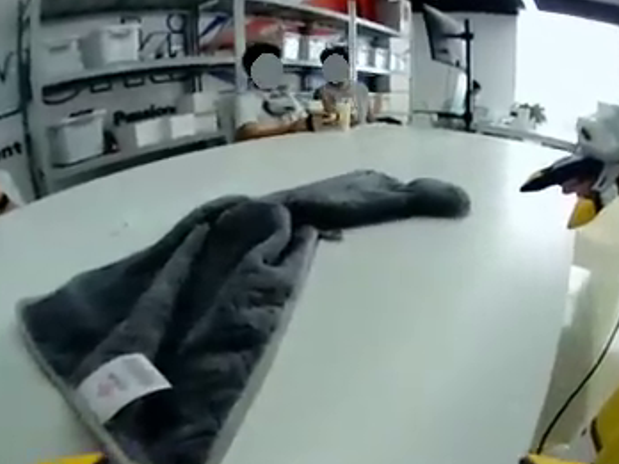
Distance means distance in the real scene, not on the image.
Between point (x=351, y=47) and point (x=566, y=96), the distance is 3.389m.
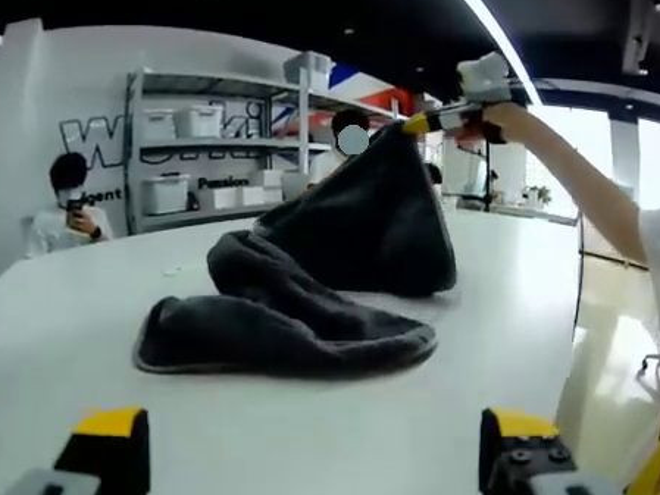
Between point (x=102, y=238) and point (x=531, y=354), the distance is 1.639m.
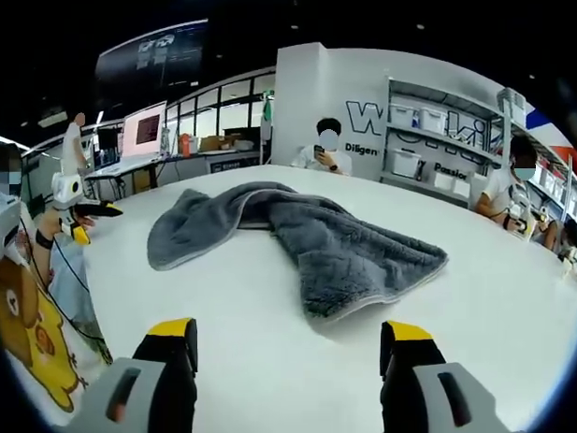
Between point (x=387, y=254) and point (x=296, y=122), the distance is 2.734m.
